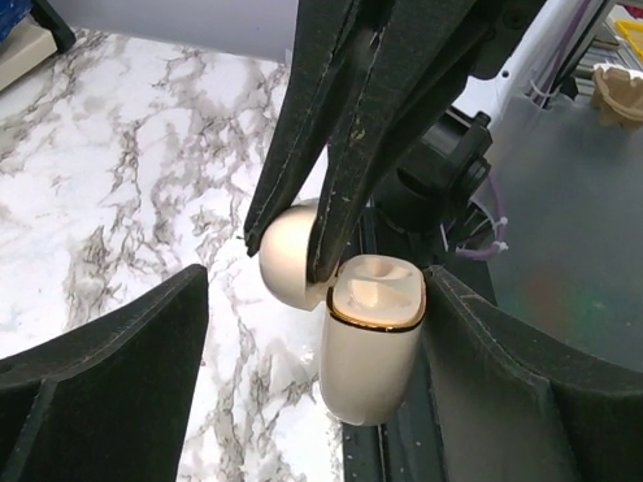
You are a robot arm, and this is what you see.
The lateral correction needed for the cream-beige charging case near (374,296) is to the right.
